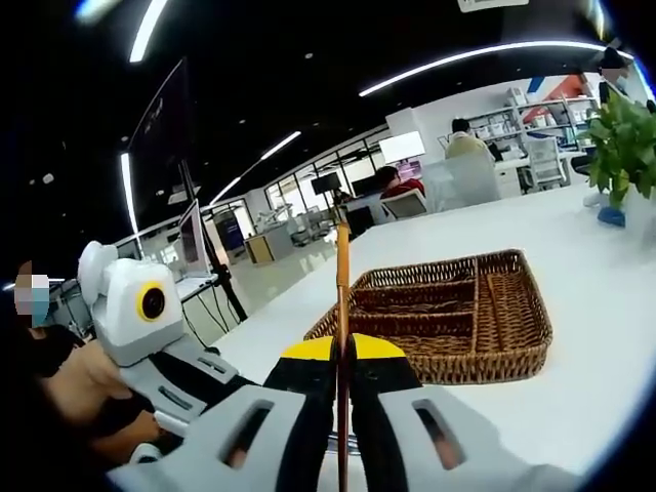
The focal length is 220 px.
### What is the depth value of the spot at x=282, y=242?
About 5131 millimeters

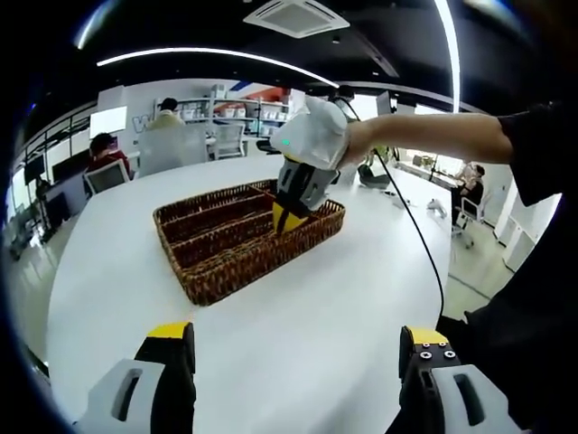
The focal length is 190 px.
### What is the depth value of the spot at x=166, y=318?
About 177 millimeters

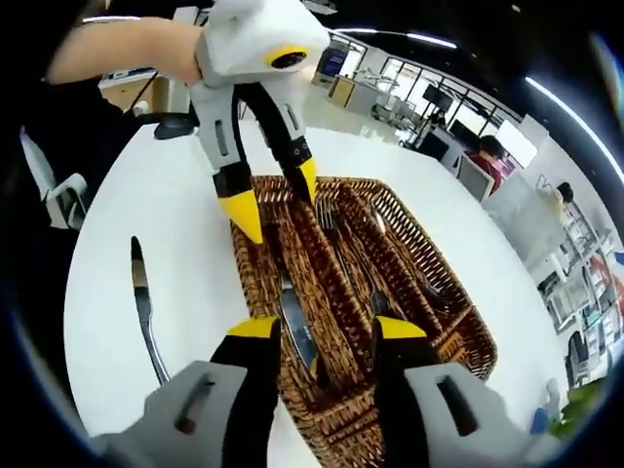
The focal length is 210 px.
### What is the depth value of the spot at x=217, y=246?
About 221 millimeters

